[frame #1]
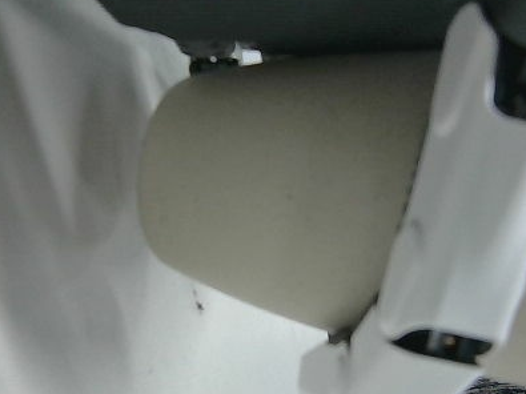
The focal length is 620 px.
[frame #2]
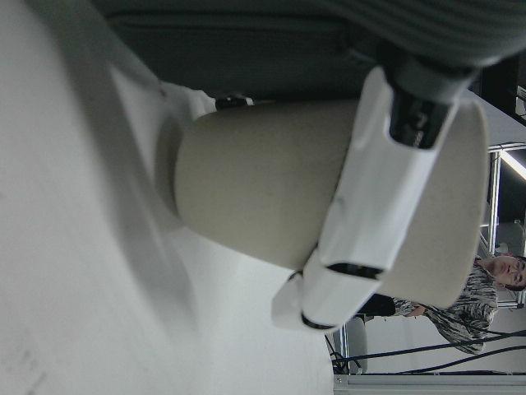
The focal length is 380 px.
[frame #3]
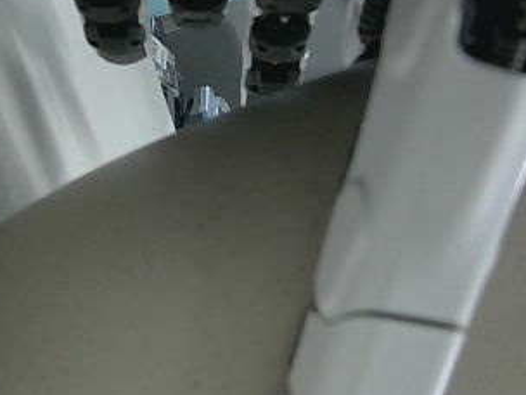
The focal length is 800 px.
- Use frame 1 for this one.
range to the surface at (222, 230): 12.0 centimeters.
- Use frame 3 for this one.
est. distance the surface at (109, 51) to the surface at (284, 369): 9.4 centimeters.
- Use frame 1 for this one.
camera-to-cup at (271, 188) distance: 11.3 centimeters.
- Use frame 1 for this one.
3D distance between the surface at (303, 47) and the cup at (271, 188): 2.6 centimeters.
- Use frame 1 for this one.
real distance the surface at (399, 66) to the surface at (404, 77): 0.3 centimeters.
